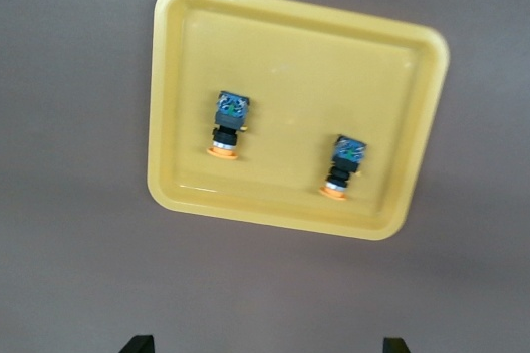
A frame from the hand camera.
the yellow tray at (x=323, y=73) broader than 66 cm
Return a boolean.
False

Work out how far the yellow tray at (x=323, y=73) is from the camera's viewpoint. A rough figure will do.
18 in.

